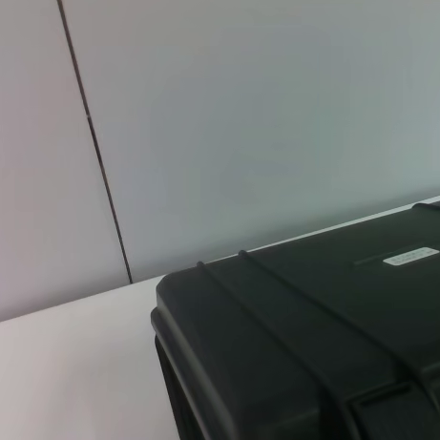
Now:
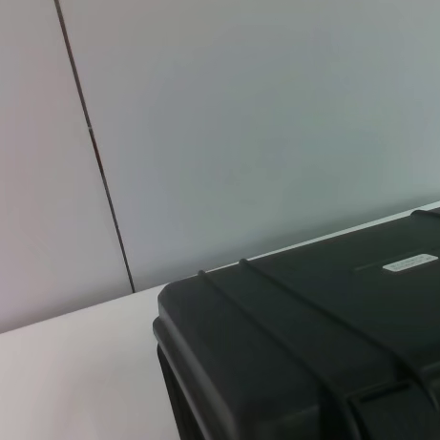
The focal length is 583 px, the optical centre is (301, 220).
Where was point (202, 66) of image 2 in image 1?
[203, 57]
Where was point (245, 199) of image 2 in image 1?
[245, 192]
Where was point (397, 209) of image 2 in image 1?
[398, 202]
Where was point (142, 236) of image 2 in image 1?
[141, 227]
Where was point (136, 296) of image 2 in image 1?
[133, 286]
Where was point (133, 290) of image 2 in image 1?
[130, 281]
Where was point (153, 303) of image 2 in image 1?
[150, 293]
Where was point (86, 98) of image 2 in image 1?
[85, 88]
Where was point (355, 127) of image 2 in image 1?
[357, 120]
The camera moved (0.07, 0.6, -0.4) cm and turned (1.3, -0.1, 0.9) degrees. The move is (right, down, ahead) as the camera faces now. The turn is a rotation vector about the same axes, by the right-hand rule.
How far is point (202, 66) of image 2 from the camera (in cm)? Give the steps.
In image 1: (203, 57)
Lens distortion: small
With the camera's turn undone = (203, 57) rotated by (-1.3, 0.1, -0.9) degrees = (202, 73)
Shift in y = 73 - 66 = 7 px, too small to triangulate
Depth by eye ≈ 40.4 cm
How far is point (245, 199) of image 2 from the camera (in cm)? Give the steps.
In image 1: (245, 192)
Lens distortion: small
With the camera's turn undone = (245, 192) rotated by (-1.3, 0.1, -0.9) degrees = (246, 206)
Shift in y = 206 - 199 = 7 px, too small to triangulate
Depth by eye ≈ 51.0 cm
